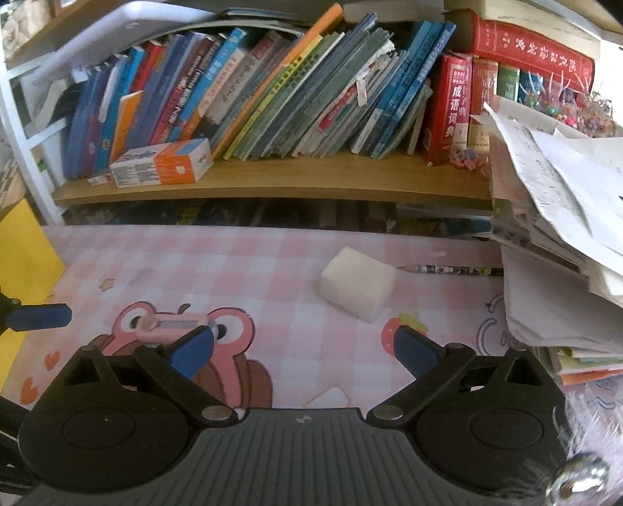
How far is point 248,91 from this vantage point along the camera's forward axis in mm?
308

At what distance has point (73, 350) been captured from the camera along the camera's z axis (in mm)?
210

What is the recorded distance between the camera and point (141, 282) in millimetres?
272

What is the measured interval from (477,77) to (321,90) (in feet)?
0.69

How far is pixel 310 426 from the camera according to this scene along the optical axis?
5.0 cm

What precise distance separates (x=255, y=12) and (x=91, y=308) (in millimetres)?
380

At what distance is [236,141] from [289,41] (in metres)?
0.15

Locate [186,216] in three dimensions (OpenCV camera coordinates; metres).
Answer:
(-0.192, -0.071, 0.458)

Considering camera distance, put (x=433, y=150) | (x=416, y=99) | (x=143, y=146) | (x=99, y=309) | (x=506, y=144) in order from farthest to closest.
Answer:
(x=143, y=146)
(x=433, y=150)
(x=416, y=99)
(x=99, y=309)
(x=506, y=144)

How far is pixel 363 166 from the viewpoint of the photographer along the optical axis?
0.33 meters

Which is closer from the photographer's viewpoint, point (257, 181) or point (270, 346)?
point (270, 346)

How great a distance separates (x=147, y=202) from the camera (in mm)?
467

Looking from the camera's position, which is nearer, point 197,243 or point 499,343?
point 499,343

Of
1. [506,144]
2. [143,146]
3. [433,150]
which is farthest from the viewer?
[143,146]

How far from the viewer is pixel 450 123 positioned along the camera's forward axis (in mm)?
280

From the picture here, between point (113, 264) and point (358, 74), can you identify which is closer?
point (358, 74)

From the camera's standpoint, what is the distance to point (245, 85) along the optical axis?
30.5cm

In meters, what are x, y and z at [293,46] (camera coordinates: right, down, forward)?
(-0.008, -0.223, 0.244)

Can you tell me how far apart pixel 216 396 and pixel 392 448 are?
0.17 m

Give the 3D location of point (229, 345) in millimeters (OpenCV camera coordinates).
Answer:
(-56, 67, 215)

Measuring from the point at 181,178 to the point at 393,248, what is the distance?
10.34 inches

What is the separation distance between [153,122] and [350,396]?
40.8cm

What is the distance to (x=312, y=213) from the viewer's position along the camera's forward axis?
45.3cm
